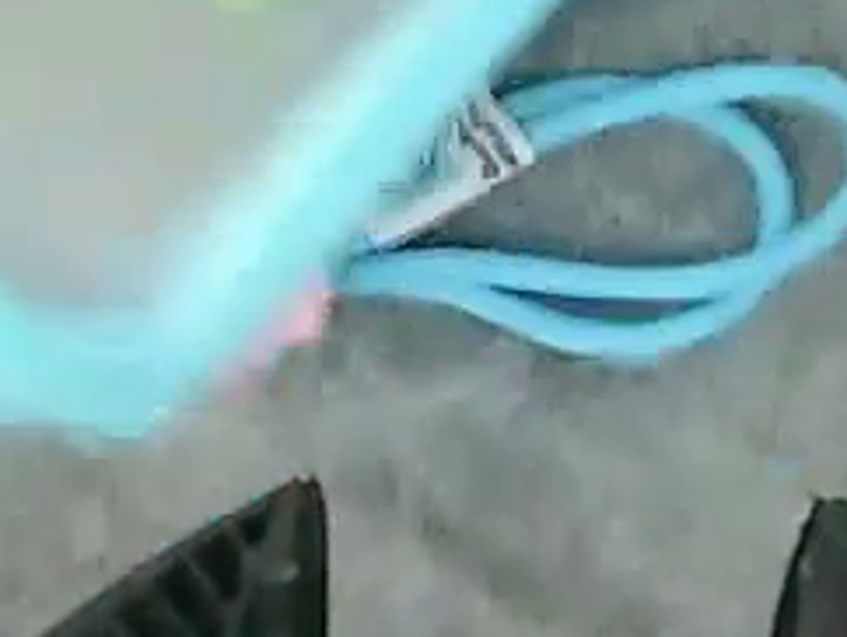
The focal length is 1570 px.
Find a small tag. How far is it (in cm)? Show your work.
Location: (484, 148)
Edge pixels: (384, 247), (510, 120)
Apparent size = √((510 − 384)² + (247 − 120)²) = 179 px
True size ≈ 2.9 cm
Distance = focal length × true size / apparent size = 1570 × 2.9 / 179 = 25.4 cm
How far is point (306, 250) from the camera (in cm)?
18.6
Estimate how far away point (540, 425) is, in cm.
26.3
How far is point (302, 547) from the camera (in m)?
0.125
